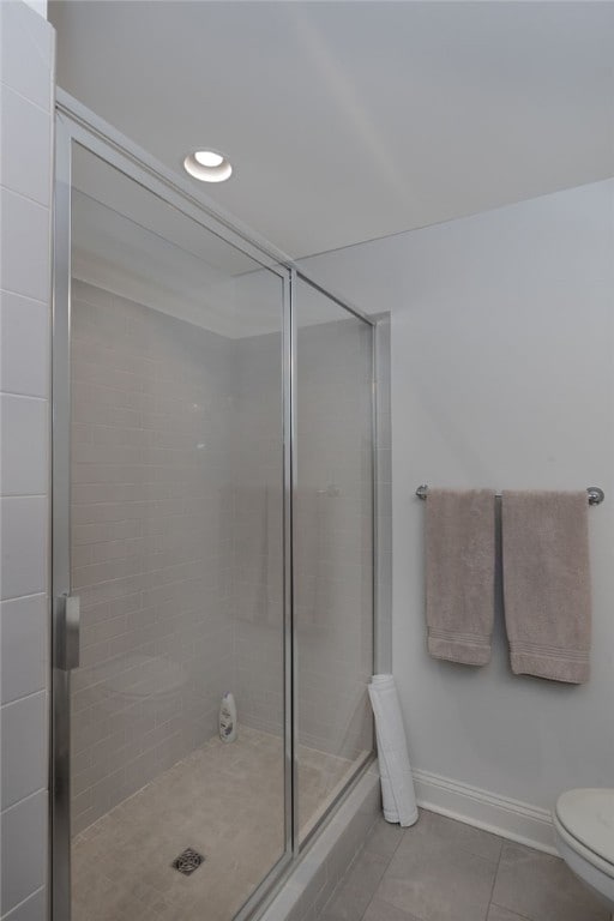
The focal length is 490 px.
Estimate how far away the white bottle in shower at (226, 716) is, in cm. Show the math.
Endpoints: (228, 692), (228, 741)
Physical size ≈ 15.5 cm
Size in pixels = 741 - 692 = 49 px
Distance from the camera = focal length × physical size / size in pixels = 490 × 15.5 / 49 = 155.0 cm
